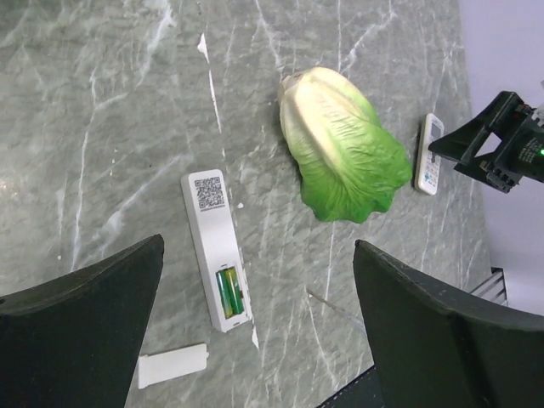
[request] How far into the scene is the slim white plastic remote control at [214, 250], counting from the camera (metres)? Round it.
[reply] 0.30
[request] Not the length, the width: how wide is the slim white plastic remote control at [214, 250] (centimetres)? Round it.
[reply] 4
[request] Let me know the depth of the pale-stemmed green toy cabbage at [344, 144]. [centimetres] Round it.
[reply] 33
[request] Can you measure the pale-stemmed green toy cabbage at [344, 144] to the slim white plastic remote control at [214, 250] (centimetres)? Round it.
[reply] 16
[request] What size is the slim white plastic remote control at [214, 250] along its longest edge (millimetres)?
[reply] 147
